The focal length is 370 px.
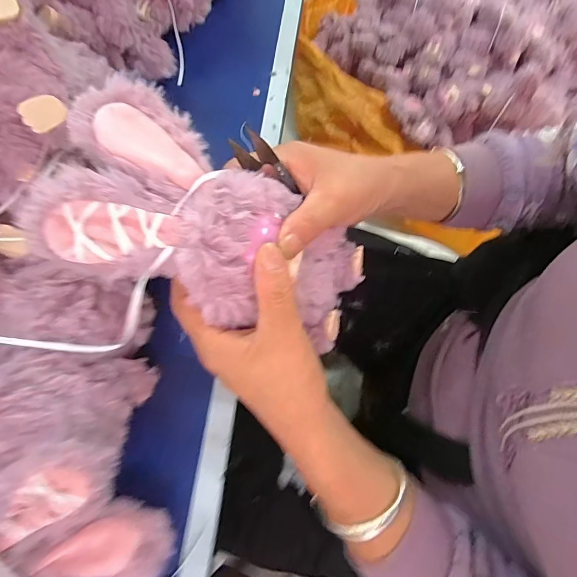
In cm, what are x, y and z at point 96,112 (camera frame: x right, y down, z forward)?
(-11.5, -10.6, 22.2)

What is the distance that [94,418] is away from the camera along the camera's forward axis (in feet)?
0.75

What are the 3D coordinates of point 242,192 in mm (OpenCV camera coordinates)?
(-28, -59, 224)

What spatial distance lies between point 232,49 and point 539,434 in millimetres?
462

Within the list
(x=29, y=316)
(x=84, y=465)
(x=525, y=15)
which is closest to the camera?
(x=84, y=465)

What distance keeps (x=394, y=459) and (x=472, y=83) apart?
0.92 m

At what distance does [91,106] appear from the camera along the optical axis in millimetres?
222

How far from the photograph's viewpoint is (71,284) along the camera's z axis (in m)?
0.25

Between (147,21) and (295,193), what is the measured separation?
0.856 feet

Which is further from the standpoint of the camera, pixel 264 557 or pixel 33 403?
pixel 264 557

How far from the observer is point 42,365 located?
8.96 inches

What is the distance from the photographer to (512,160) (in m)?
0.32

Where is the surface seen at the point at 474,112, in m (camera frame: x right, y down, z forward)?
(0.445, -0.423, 0.859)

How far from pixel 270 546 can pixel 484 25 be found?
3.653 ft

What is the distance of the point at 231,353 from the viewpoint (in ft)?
0.76

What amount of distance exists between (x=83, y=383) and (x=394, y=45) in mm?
1008

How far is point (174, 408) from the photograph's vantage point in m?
0.29

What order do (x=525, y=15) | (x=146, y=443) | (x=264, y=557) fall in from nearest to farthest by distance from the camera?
1. (x=146, y=443)
2. (x=264, y=557)
3. (x=525, y=15)

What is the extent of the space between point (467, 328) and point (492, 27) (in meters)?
0.87

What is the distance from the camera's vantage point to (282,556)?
0.34 m

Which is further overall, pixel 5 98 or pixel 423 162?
pixel 423 162

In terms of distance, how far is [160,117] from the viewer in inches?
8.92

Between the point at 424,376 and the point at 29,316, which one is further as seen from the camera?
the point at 424,376
